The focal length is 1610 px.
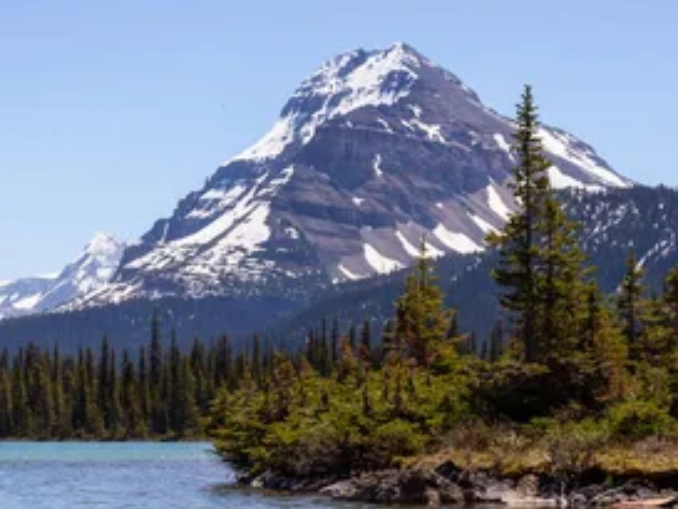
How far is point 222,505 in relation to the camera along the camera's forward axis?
6028cm

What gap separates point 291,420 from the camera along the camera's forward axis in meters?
78.4

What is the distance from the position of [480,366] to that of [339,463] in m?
10.2

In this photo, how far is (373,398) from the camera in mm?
74731

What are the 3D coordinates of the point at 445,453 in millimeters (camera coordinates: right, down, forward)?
(4502, 8412, 68256)

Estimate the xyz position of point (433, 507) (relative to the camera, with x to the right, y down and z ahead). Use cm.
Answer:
(345, 929, 5904)

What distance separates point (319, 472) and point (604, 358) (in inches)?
583

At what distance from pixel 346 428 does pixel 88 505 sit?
1539cm

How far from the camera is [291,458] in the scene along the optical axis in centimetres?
7568

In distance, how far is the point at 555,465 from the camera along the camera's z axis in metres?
63.4

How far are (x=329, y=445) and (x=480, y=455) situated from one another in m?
8.80

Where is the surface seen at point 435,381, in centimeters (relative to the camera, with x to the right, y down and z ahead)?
(480, 632, 8045)

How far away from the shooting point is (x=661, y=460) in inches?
2440

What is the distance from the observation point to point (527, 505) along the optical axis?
199 feet

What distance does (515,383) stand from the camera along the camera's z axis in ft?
255

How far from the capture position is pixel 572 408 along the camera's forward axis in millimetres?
75365

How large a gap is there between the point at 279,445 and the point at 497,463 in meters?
15.8

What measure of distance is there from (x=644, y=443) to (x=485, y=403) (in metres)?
13.4
